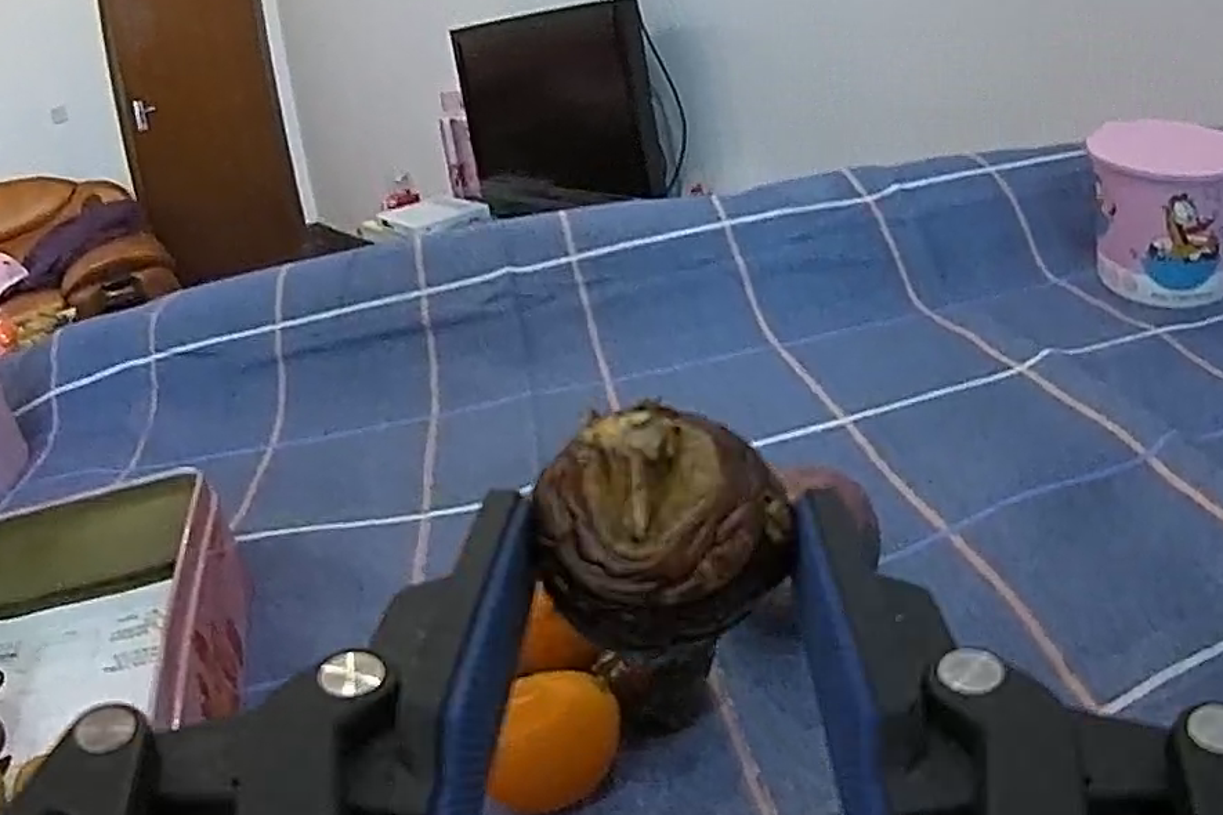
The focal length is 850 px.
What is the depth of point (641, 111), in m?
1.683
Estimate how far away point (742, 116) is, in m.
1.652
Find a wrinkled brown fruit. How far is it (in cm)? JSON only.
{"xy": [666, 524], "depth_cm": 10.8}
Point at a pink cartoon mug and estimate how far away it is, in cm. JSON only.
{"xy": [1172, 187], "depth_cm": 37.4}
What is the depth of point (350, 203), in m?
3.699
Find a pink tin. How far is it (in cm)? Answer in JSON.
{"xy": [151, 529], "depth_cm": 27.8}
